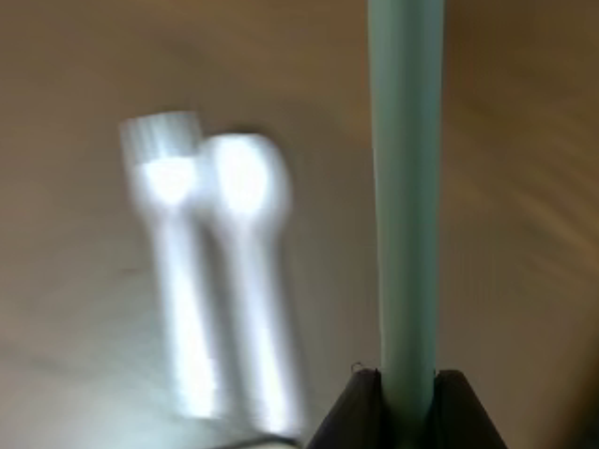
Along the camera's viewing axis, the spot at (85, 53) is 0.332m out.
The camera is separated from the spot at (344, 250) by 0.334m.
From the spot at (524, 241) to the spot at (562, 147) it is 0.057m.
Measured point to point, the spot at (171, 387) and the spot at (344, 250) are 0.117m apart.
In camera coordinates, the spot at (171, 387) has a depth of 0.343m.
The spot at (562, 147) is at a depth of 0.325m.
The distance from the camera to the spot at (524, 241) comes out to 0.330m.
